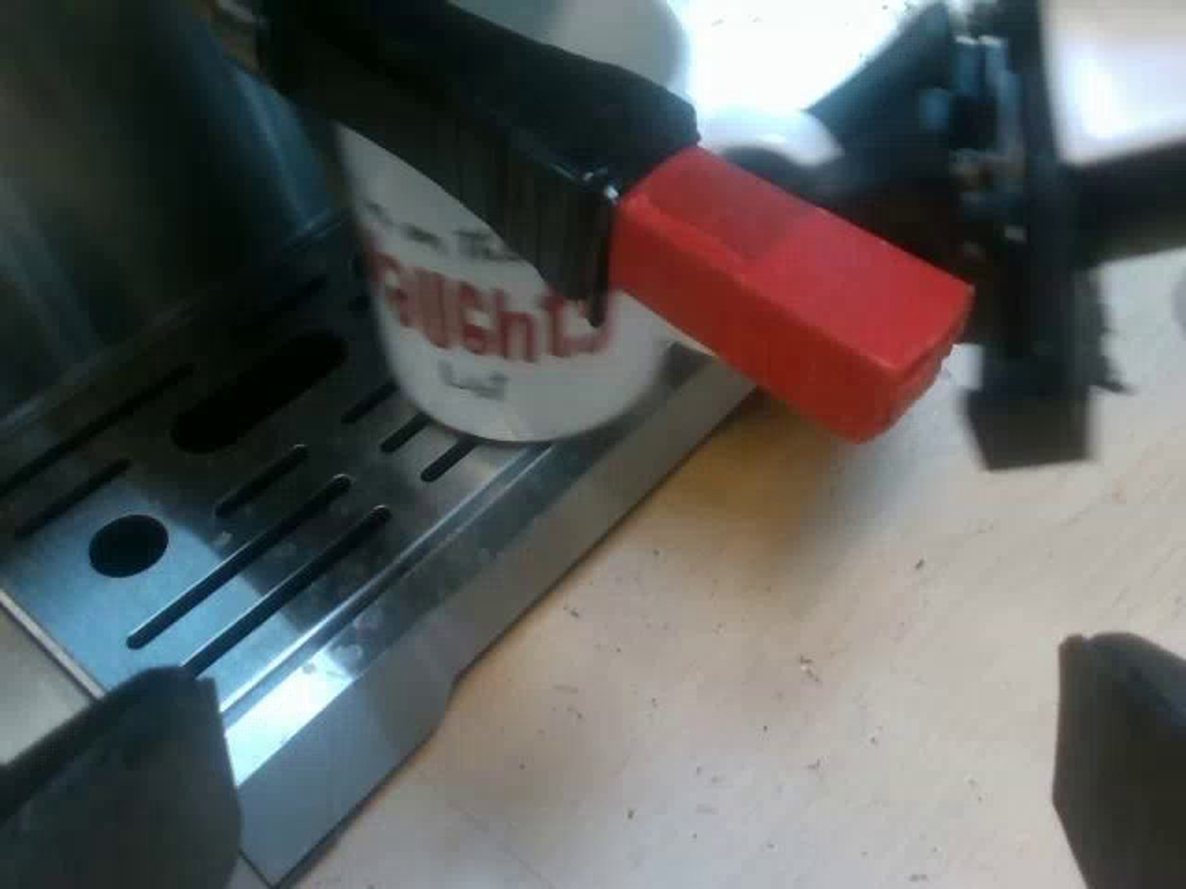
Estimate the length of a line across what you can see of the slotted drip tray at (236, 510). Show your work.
Physical span ≈ 12.9 cm
Opposite edges: (192, 316), (503, 627)
Span in pixels = √((503 − 192)² + (627 − 316)²) = 440 px
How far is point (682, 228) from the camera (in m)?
0.15
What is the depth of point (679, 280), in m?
0.15
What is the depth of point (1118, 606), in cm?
34.4
